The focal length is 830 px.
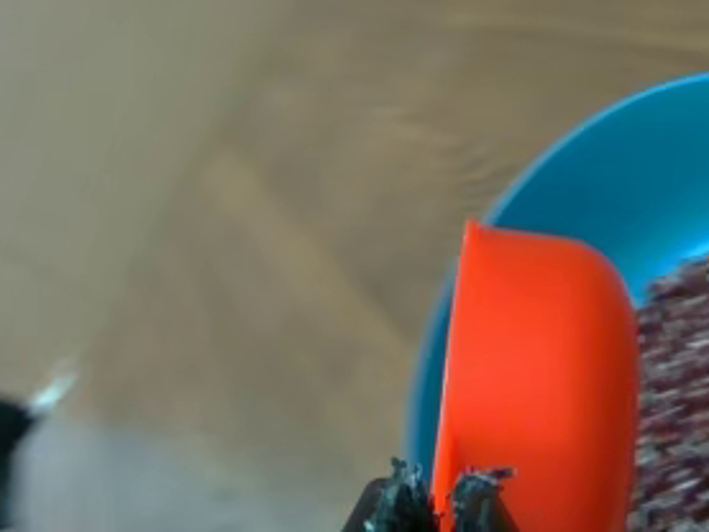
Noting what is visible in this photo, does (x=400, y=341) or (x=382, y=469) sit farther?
(x=400, y=341)

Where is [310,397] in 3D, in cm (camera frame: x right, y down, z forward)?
(-2.6, 8.4, 54.7)

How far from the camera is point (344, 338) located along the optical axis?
21.49 inches

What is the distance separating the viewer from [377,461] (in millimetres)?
457

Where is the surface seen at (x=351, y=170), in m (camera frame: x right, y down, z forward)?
(0.000, -0.076, 0.658)

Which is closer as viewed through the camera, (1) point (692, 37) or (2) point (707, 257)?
(2) point (707, 257)

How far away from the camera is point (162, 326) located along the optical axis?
84.1 centimetres

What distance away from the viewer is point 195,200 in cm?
94.5

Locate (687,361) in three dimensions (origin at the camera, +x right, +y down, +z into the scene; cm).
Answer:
(10.6, 3.0, 25.5)

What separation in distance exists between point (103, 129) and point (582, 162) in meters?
0.77

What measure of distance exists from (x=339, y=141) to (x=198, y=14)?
31.7 centimetres

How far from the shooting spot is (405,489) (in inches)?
3.48

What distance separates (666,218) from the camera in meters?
0.28

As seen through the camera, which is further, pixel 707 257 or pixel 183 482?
pixel 183 482

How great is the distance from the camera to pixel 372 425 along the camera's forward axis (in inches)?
18.80

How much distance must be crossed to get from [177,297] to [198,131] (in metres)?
0.23

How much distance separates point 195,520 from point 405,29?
1.386 ft

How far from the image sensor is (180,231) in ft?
3.10

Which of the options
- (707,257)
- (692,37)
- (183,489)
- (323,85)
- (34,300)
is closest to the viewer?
(707,257)

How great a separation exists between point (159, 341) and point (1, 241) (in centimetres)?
27.2

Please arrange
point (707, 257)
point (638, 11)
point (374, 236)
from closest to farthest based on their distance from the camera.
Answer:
point (707, 257)
point (638, 11)
point (374, 236)

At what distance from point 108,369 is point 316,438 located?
0.45m

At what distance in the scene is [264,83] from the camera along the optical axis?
955 millimetres
